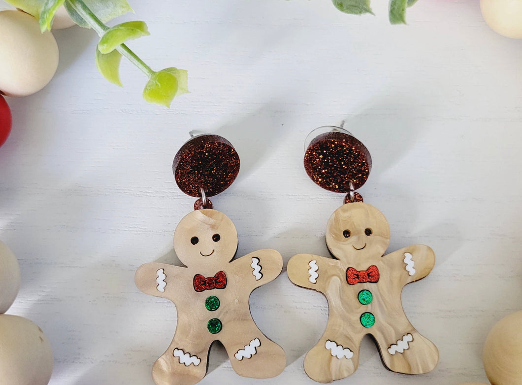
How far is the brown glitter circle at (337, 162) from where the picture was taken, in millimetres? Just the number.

145

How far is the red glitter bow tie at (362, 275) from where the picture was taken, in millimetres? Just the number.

142

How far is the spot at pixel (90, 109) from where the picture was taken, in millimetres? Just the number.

156

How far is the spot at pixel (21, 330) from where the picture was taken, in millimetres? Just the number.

130

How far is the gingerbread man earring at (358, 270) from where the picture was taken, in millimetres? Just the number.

143

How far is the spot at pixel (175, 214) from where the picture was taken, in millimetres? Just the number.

150

